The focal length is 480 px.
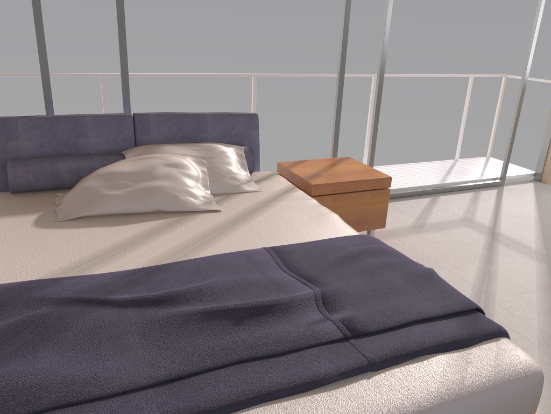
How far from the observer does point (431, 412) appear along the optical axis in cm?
130

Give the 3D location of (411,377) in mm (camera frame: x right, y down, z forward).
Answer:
(399, 498, 1394)

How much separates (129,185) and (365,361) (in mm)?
1592

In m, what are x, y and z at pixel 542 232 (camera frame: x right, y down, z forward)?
(2.22, 0.21, 3.97)

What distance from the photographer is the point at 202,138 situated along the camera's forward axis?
3.16 m

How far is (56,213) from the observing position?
7.98 feet

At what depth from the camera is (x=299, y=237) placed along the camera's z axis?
228cm

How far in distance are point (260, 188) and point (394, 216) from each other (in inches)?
66.7

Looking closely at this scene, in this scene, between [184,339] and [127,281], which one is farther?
[127,281]

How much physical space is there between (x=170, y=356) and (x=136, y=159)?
156cm

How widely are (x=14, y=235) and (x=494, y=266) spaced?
117 inches

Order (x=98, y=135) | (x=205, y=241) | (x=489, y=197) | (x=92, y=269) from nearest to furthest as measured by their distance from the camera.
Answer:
(x=92, y=269)
(x=205, y=241)
(x=98, y=135)
(x=489, y=197)

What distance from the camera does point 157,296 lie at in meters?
1.63

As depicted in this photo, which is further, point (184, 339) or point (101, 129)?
point (101, 129)

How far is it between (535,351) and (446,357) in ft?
4.24

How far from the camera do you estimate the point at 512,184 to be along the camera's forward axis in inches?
205

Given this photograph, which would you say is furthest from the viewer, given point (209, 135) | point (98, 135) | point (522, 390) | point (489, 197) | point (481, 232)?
point (489, 197)

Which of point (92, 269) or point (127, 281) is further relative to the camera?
point (92, 269)

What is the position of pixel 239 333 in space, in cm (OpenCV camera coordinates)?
(-11, 40, 150)

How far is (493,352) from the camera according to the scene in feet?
5.01

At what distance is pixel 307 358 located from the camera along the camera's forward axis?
4.69 ft

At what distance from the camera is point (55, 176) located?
8.80 ft

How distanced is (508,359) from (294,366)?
2.25ft
